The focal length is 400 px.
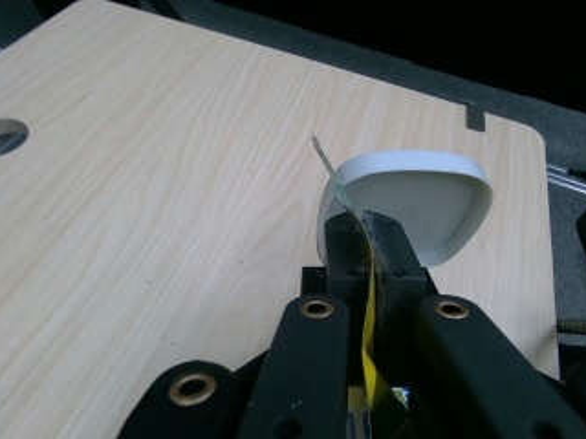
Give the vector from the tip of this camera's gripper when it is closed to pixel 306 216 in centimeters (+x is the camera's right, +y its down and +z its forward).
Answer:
(-0.6, -0.9, 23.9)

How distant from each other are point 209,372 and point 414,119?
0.427 meters

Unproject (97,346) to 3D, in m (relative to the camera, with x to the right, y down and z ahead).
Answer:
(-0.131, 0.086, 0.276)

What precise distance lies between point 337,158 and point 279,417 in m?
0.358

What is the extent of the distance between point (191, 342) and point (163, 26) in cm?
40.1

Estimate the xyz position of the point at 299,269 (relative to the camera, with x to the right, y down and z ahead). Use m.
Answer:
(0.006, 0.040, 0.320)

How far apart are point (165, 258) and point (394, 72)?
1.430 metres

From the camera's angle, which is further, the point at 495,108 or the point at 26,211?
the point at 495,108

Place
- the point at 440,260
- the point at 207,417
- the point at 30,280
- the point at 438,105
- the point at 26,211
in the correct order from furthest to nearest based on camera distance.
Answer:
the point at 438,105, the point at 26,211, the point at 30,280, the point at 440,260, the point at 207,417

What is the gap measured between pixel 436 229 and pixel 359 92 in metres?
0.307

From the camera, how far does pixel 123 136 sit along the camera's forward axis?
15.34 inches

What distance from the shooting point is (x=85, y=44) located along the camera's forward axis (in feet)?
1.529

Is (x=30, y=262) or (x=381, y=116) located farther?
(x=381, y=116)

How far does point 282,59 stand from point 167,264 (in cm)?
29.5

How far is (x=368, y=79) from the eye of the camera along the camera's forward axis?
471 millimetres

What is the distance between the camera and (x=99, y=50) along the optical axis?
46.2 cm

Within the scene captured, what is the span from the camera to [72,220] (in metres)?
0.332

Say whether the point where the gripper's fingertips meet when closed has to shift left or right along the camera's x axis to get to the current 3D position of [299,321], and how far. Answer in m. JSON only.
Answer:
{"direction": "left", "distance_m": 0.018}

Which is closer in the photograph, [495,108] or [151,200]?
[151,200]

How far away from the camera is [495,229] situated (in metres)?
0.358

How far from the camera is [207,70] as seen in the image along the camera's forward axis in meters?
0.457

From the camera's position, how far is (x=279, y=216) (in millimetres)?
348

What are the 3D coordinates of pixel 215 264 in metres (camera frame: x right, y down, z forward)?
(-0.060, 0.035, 0.318)

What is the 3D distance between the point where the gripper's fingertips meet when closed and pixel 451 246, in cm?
10.2

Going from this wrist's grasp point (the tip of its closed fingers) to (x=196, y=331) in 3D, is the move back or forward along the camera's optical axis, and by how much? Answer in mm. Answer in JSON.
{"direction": "forward", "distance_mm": 175}

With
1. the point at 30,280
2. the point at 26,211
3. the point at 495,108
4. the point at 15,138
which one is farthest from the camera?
the point at 495,108

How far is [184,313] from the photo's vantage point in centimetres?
29.3
